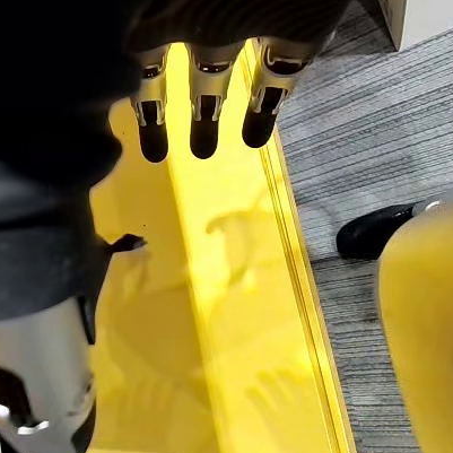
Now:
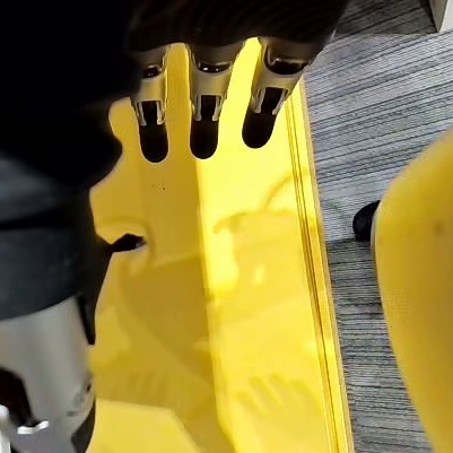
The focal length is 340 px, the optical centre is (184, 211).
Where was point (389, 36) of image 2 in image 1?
[351, 57]
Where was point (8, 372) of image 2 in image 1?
on the gripper
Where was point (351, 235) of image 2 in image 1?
[336, 253]
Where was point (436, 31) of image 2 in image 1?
[396, 49]
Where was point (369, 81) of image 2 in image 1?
[337, 102]
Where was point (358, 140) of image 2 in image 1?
[332, 159]
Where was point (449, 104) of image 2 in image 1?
[415, 119]
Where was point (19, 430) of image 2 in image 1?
on the gripper
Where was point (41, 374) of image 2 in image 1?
on the gripper
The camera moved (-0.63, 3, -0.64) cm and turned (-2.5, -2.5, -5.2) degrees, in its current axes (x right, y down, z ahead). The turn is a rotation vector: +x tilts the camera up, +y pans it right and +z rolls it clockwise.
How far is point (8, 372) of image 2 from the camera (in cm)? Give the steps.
Same point in image 1: it moves with the camera, so can't triangulate
Depth ≈ 6.1 cm
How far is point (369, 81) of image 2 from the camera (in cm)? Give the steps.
Same point in image 1: (337, 102)
Lens distortion: small
Corrected for the turn = (337, 102) rotated by (2.5, 2.5, 5.2) degrees = (368, 98)
Disparity in y = 98 − 81 = 17 px
Pixels from centre = 98 − 211 = -113 px
Depth = (focal length × move down − pixels from centre × move ahead) ÷ disparity = (340 × 3 − (-113) × (-0.64)) ÷ 17 = (1020 − 72.32) ÷ 17 = 947.68 ÷ 17 = 55.7 cm
